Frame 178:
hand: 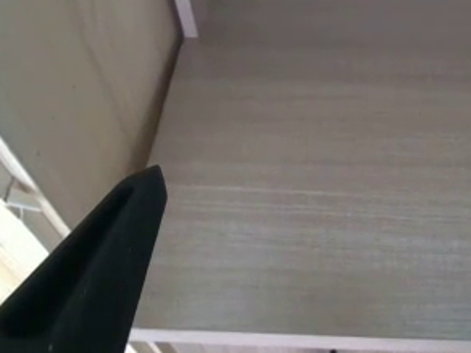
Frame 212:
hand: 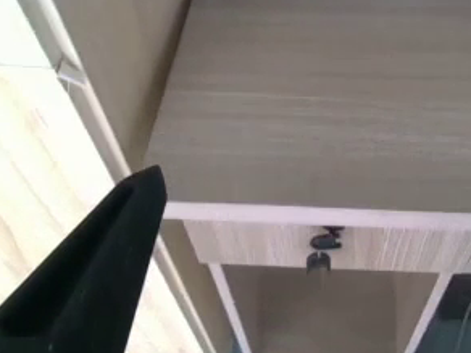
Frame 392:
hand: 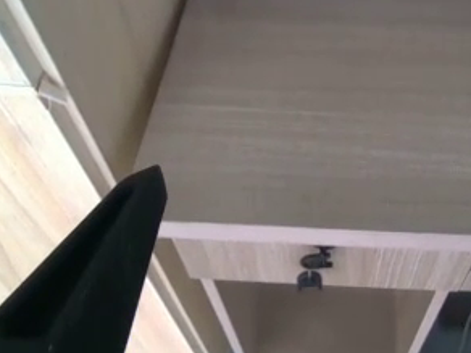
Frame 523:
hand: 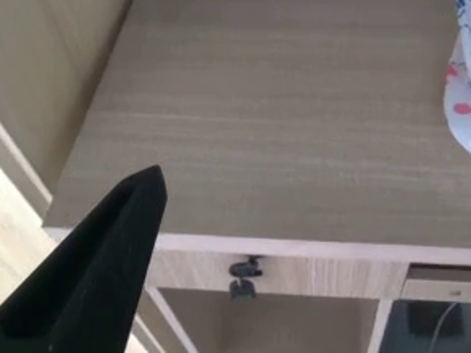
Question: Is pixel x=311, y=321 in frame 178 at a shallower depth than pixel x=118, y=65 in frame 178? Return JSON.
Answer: {"result": true}

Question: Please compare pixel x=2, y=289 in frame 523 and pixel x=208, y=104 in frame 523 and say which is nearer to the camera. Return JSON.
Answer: {"result": "pixel x=208, y=104 in frame 523"}

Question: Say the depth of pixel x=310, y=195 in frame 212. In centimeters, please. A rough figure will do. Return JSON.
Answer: {"result_cm": 45}

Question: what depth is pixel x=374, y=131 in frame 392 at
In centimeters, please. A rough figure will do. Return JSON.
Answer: {"result_cm": 49}

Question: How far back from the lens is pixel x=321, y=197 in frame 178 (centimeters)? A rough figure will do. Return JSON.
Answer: {"result_cm": 45}

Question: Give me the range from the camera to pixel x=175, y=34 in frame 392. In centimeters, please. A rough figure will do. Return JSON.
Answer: {"result_cm": 62}

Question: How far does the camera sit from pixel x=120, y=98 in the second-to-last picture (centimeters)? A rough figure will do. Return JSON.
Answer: {"result_cm": 51}

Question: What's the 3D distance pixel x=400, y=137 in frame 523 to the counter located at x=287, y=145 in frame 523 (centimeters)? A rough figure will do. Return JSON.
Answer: {"result_cm": 11}

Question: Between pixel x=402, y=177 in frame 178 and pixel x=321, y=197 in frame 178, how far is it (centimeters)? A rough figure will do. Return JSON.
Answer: {"result_cm": 8}

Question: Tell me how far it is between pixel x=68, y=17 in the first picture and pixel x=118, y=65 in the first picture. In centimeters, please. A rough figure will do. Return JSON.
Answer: {"result_cm": 8}

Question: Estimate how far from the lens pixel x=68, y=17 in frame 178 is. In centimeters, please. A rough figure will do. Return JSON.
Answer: {"result_cm": 39}

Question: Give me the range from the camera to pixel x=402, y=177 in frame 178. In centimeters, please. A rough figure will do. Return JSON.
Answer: {"result_cm": 46}

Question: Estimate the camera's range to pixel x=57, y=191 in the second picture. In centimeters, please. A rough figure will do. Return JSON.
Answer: {"result_cm": 56}

